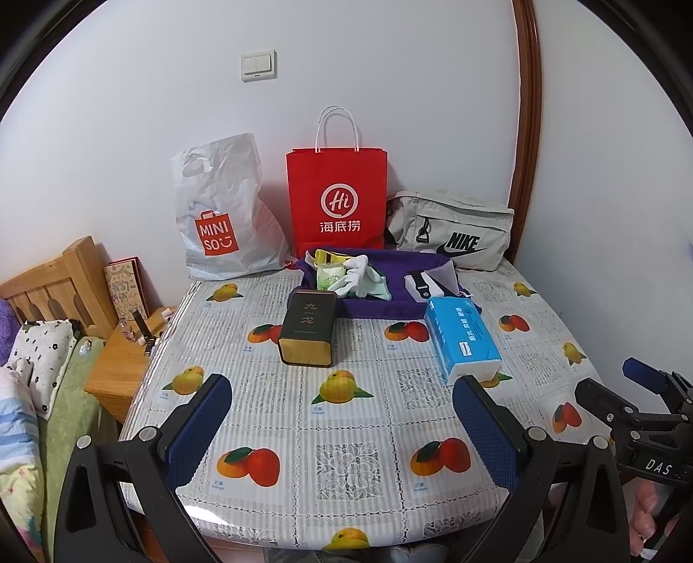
Q: Which lies at a shorter distance from the camera: the dark tea tin seen at (309, 331) or the wooden bedside table seen at (121, 364)?
A: The dark tea tin
Q: From where this photo was taken, how far away is the open purple fabric bag seen at (390, 269)? A rough figure will do.
A: 63 cm
Q: The fruit-print tablecloth seen at (347, 459) and the white MINISO bag seen at (221, 217): how much farther off is the second one? A rough figure will do.
A: 19 cm
Q: How far are the wooden bedside table seen at (121, 364) and the grey NIKE pouch seen at (451, 234) from each other? A rough figure will do.
A: 99 cm
Q: Looking at this photo, is the red paper bag seen at (338, 204) farther from the camera than the blue tissue pack seen at (462, 339)?
A: Yes
